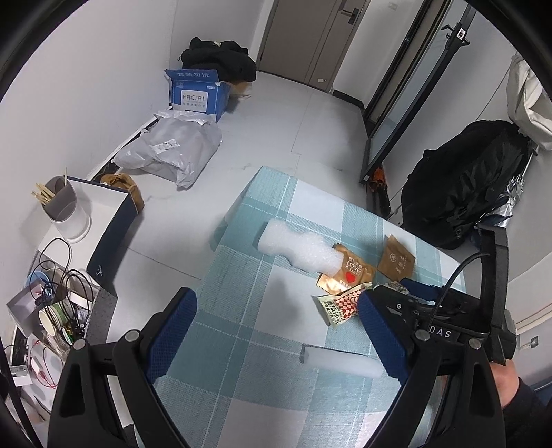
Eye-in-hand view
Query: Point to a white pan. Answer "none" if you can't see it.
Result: none
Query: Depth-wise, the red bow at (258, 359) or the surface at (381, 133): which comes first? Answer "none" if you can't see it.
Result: none
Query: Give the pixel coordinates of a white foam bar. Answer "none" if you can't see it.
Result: (342, 362)
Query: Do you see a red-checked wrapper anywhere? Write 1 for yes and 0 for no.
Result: 1
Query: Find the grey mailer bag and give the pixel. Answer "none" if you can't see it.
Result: (173, 148)
